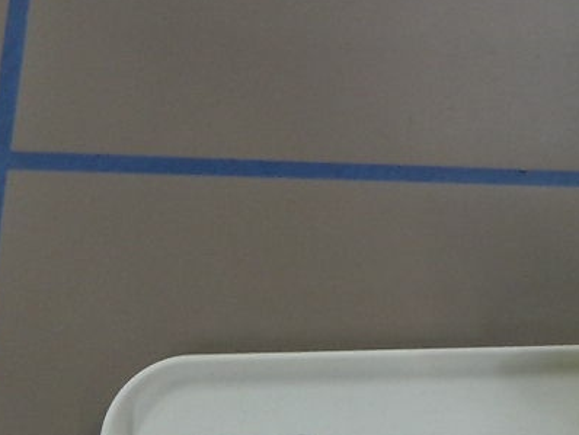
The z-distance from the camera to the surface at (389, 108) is 36 centimetres.
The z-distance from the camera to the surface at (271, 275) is 33 centimetres.
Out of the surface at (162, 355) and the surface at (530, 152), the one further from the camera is the surface at (530, 152).
